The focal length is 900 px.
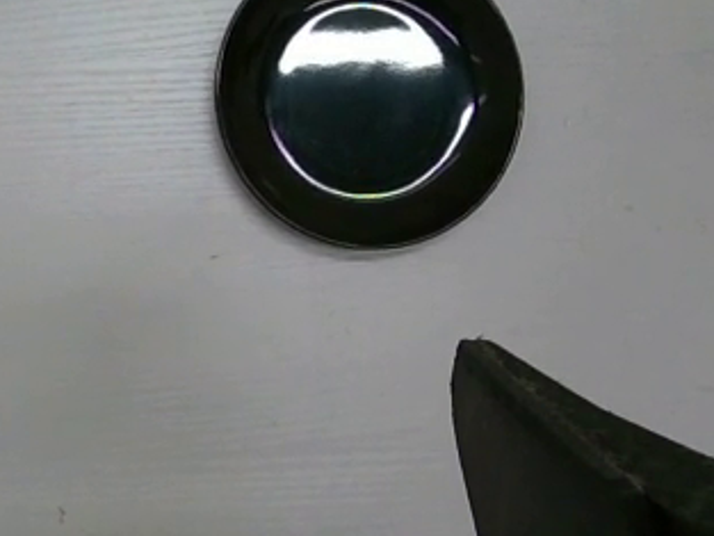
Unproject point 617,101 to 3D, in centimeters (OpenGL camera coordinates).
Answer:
(13.1, 8.5, -47.6)

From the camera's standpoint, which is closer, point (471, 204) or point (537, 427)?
point (537, 427)

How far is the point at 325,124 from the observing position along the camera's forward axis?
1.421 feet

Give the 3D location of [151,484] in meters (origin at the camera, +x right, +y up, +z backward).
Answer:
(-0.099, -0.105, -0.424)

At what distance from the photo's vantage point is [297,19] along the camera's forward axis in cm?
42.7

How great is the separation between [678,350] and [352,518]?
18.8 cm

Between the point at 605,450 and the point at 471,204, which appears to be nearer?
the point at 605,450

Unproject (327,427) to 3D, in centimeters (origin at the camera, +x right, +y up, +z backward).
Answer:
(-1.5, -7.8, -44.3)

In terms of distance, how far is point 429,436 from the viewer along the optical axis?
454mm

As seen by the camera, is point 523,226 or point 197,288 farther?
point 523,226

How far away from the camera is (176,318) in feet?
1.400

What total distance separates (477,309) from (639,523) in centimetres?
37.7

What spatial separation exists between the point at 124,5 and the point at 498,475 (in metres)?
0.358

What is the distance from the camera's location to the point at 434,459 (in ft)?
1.493

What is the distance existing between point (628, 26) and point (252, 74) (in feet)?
0.650

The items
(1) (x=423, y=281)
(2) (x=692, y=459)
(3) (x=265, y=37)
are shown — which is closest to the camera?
(2) (x=692, y=459)

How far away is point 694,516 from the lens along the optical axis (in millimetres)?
79

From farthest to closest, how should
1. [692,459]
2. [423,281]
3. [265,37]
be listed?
[423,281] > [265,37] > [692,459]

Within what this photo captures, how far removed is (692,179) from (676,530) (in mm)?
437

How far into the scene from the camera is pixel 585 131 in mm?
472

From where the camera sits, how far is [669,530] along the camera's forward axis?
0.260 ft

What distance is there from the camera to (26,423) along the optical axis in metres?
0.411

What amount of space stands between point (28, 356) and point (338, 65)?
0.671 feet
